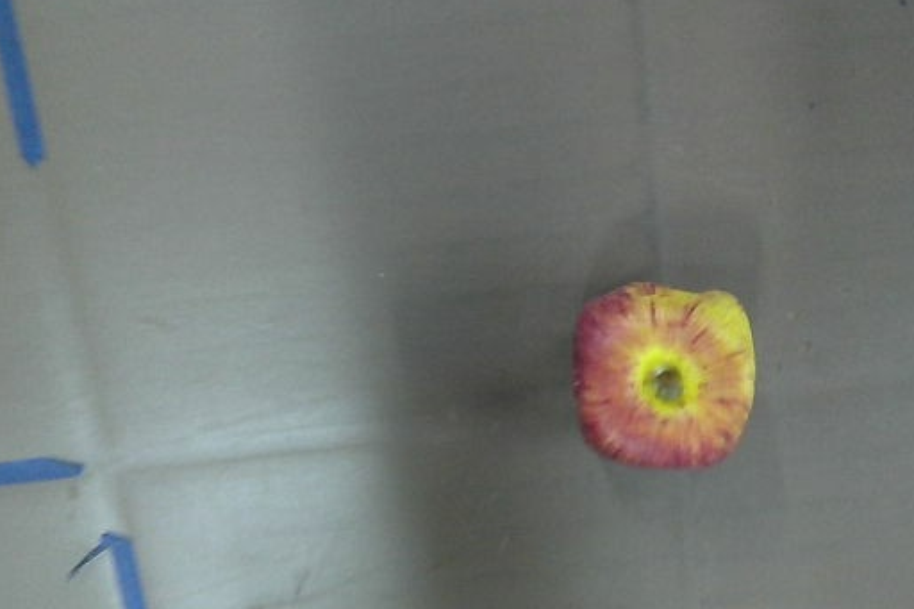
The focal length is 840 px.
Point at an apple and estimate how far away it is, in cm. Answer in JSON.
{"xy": [661, 354], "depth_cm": 27.3}
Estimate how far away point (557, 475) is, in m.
0.342
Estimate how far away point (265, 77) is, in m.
0.307
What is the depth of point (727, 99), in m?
0.309
